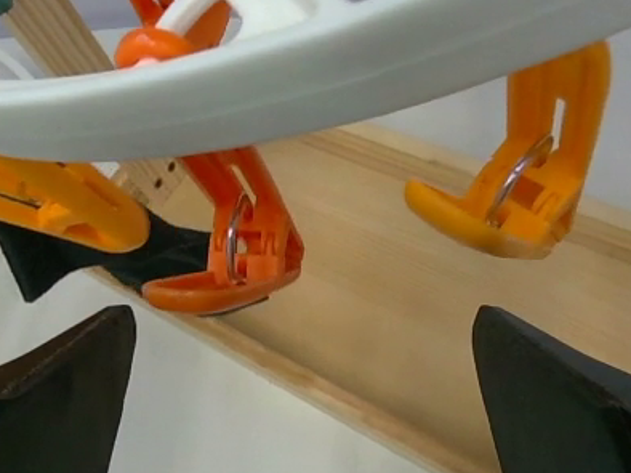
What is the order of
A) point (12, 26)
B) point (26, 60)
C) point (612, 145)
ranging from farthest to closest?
point (26, 60) → point (612, 145) → point (12, 26)

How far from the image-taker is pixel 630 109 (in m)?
0.580

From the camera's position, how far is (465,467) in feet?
1.412

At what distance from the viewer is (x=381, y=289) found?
0.538 metres

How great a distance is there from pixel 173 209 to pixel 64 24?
0.219 metres

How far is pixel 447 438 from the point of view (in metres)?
0.465

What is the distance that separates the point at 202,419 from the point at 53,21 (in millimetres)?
329

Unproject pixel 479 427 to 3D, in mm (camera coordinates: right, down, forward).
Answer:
(122, 142, 465)

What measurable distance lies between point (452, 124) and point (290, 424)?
0.321 meters

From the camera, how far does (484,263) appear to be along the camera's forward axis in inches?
20.80

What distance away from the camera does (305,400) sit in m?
0.510

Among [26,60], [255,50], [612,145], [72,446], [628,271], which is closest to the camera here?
[255,50]

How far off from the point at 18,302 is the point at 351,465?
0.371 m

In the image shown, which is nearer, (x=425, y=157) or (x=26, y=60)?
(x=425, y=157)

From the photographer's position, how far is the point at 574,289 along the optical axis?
1.644ft

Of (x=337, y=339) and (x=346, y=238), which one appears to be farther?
(x=346, y=238)

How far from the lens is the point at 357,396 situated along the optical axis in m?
0.496

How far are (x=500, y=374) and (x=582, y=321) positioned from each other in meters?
0.399

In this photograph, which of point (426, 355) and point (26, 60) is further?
point (26, 60)

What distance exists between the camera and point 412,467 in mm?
468

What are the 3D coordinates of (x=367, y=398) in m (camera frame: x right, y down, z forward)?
(0.041, 0.127, 0.494)

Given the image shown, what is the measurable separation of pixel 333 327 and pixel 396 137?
177 millimetres

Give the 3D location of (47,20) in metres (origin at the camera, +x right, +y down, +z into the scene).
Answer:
(-0.191, -0.154, 0.443)
